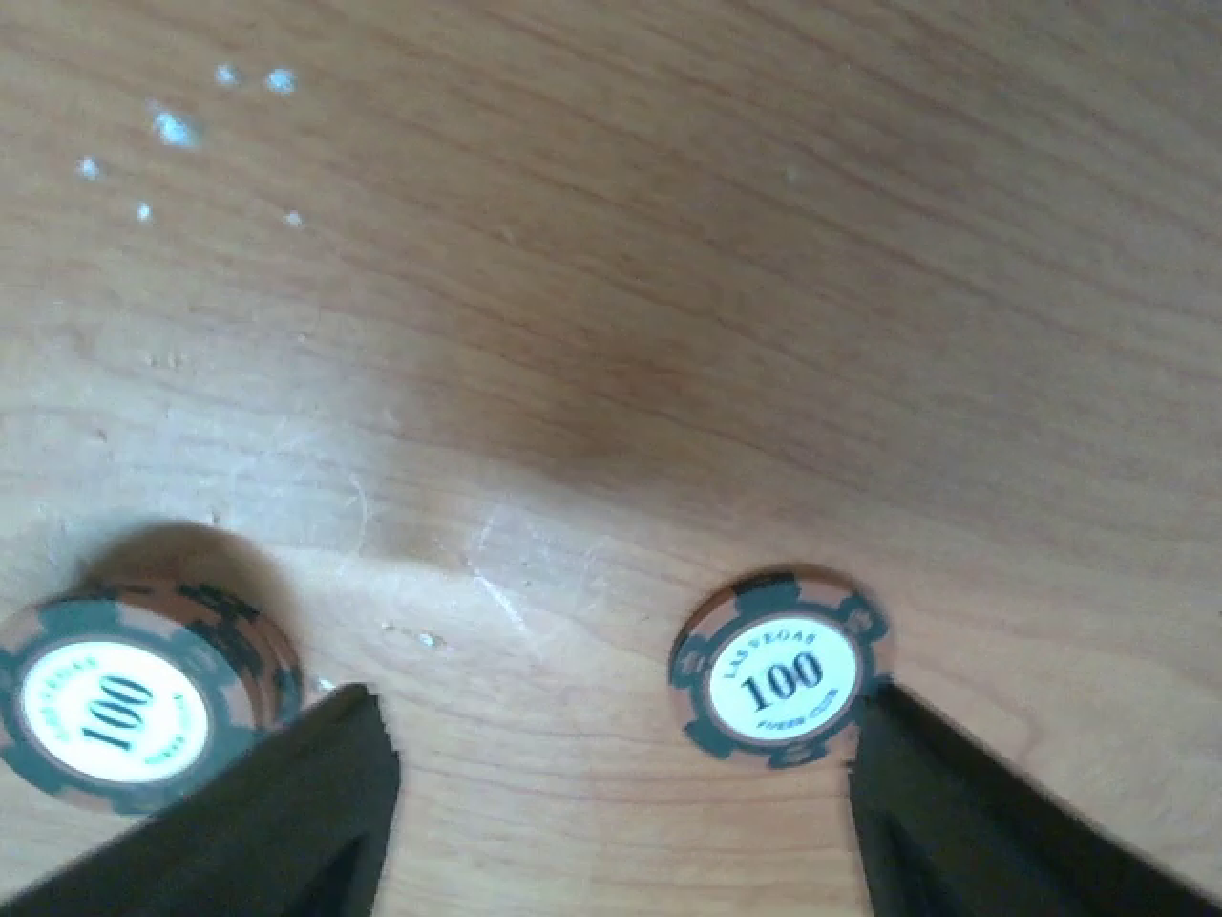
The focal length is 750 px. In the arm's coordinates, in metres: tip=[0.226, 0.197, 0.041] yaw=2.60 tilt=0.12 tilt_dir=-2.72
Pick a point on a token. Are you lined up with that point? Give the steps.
Token: at (778, 658)
Spot straight below the gripper: (608, 595)
Error right in the image ~ 0.030 m
Error up in the image ~ -0.012 m
Image right, in the arm's axes = (cos(yaw), sin(yaw)) = (cos(2.60), sin(2.60)) = (-0.857, 0.516)
Image up, in the arm's axes = (-sin(yaw), cos(yaw)) = (-0.516, -0.857)
Move = error right * image right + error up * image up = 0.030 * (-0.857, 0.516) + (-0.012) * (-0.516, -0.857) = (-0.020, 0.026) m
Goal = tip + move = (0.226, 0.197) + (-0.020, 0.026) = (0.206, 0.223) m
Length of the move = sqrt((-0.020)**2 + 0.026**2) = 0.033 m
Lined up (within 0.02 m)? 0.033 >= 0.02, so no
